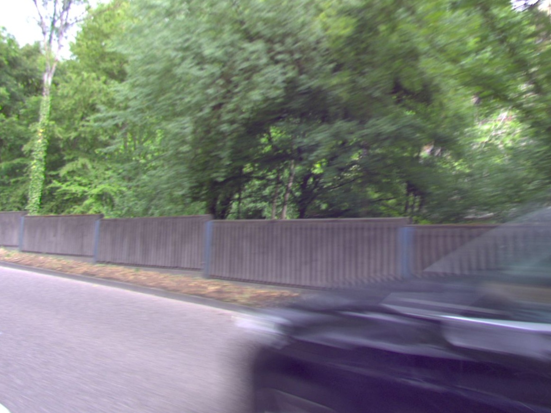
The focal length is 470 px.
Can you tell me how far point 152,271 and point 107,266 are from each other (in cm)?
169

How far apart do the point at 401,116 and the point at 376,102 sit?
1454mm

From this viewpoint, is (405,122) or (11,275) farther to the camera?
(11,275)

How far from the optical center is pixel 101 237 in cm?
1114

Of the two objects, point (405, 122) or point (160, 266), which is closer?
point (405, 122)

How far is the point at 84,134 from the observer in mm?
24385

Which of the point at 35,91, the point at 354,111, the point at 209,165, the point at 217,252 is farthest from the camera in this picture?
the point at 35,91

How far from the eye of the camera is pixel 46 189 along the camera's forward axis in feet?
87.4

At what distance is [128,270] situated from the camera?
33.4ft

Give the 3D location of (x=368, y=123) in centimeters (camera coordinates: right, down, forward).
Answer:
(201, -176, 1002)

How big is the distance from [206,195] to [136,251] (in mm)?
4136

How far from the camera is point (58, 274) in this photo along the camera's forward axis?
1113cm

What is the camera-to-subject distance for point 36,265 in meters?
12.5

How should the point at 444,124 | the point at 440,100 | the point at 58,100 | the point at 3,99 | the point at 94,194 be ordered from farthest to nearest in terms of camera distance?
the point at 3,99
the point at 58,100
the point at 94,194
the point at 440,100
the point at 444,124

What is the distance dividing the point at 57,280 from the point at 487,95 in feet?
32.3

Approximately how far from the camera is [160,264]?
940 cm

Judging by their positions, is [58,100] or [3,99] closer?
[58,100]

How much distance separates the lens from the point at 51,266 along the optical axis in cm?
1203

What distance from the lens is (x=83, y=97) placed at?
79.0 ft

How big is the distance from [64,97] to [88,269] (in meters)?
17.9

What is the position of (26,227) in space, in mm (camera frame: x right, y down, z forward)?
(-6659, 549, 13779)

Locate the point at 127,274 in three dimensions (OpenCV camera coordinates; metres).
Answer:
(-2.90, 1.31, 9.95)

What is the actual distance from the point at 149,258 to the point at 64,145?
2027cm
